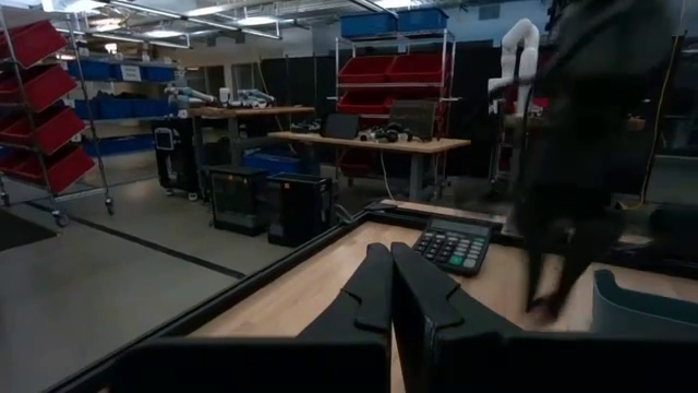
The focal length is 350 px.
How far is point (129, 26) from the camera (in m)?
4.690
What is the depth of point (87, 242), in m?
2.836
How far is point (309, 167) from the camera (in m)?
3.635
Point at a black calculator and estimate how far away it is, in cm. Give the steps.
Pixel: (452, 245)
Edge pixels: (421, 235), (485, 251)
Size in the image = sqrt((485 - 421)^2 + (251 - 235)^2) = 66 px
Physical size: about 11.4 cm
Distance = focal length * physical size / size in the image = 350 * 11.4 / 66 = 60.5 cm
